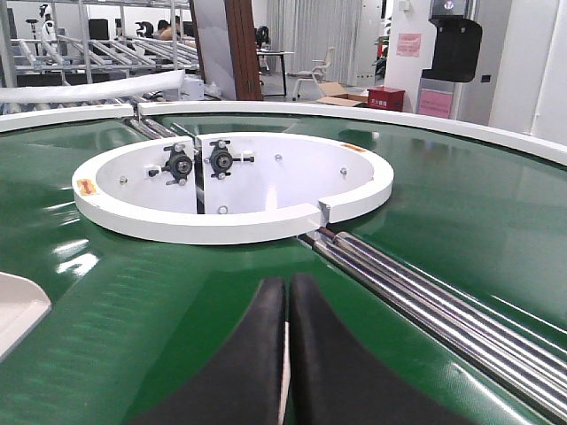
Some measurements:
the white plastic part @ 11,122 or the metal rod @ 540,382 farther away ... white plastic part
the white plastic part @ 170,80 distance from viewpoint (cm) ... 191.6
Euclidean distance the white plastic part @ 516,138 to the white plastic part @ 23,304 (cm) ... 123.3
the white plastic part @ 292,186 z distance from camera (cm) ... 116.3
